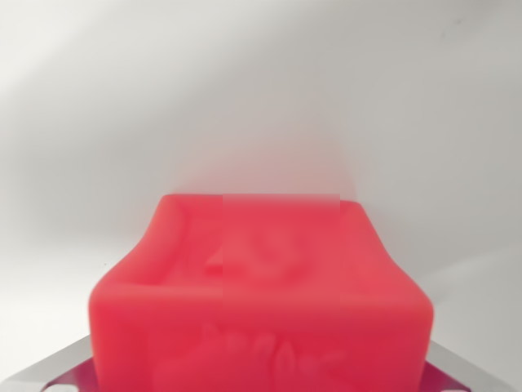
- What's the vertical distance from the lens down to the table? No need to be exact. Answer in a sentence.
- The camera is 11 cm above the table.
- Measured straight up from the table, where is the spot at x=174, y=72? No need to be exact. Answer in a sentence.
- Measured up from the table, the spot at x=174, y=72 is at 0 cm.
